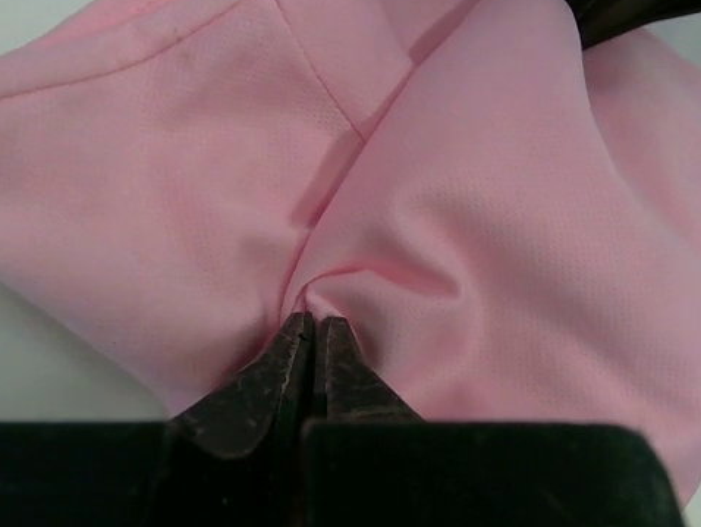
**Need depth of the spot at pixel [279, 298] from the camera.**
6.3in.

**depth from camera for the spot at pixel [502, 197]**
5.9in.

**distance from camera to the spot at pixel [698, 314]?**
6.4in.

**From this vantage point, how far off is the spot at pixel [584, 273]?**
6.0in.

**depth of the spot at pixel [141, 41]**
5.7in.

**Give the 3D distance separating the spot at pixel [698, 314] and the spot at pixel [279, 298].**
4.6in.

**How far is the spot at pixel [258, 156] from me, looking through this camera?**
6.3in.

**The spot at pixel [625, 260] is how far from the camera?**
6.1in.

